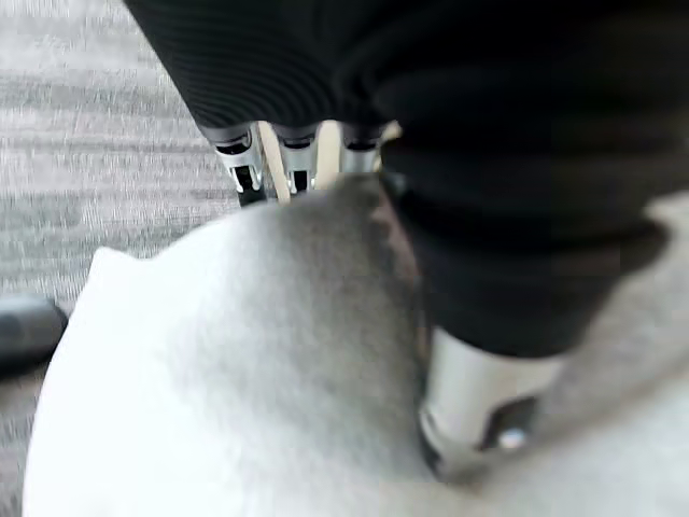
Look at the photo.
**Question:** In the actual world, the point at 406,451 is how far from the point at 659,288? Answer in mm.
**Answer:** 89 millimeters

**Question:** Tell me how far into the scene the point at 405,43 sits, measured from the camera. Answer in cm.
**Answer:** 5.0 centimeters

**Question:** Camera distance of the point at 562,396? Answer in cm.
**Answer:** 10.6 centimeters

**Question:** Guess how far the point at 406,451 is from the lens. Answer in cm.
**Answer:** 10.6 centimeters

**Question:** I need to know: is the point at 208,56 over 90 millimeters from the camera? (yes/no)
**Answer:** no

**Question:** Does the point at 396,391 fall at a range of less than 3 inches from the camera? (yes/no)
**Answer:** no

